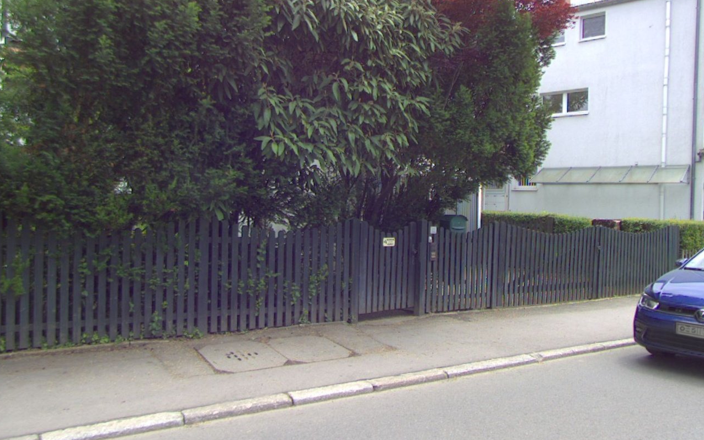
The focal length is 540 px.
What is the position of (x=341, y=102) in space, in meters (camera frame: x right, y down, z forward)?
(-0.13, -1.35, 6.46)

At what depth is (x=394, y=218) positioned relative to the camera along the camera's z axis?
847 centimetres

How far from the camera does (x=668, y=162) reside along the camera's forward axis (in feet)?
63.8

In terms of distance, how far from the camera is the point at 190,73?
593 centimetres

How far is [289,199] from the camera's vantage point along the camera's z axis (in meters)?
6.73

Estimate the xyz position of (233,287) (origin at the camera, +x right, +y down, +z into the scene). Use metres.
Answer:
(-1.41, 0.77, 6.38)

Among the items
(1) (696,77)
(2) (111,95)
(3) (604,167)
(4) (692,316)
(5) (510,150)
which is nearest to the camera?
(2) (111,95)

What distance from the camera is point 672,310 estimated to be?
6447 mm

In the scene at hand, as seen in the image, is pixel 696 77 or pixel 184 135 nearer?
pixel 184 135

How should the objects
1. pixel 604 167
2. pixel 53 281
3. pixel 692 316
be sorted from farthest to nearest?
1. pixel 604 167
2. pixel 692 316
3. pixel 53 281

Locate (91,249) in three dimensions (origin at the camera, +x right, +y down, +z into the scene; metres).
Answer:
(-2.71, 0.30, 5.45)

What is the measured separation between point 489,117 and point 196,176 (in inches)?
166

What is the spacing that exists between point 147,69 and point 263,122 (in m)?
1.32

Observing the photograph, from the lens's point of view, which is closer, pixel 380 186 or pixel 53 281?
pixel 53 281

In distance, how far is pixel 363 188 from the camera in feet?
34.2

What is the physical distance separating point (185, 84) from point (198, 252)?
1837 mm

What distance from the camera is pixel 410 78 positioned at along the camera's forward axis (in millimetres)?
6643

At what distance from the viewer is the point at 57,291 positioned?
17.3 ft

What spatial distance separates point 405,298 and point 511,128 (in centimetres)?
294

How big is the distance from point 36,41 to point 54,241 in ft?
6.29

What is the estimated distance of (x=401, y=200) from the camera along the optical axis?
8386 millimetres

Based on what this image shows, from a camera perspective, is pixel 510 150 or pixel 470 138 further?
pixel 510 150

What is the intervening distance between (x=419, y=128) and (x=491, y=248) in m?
2.63
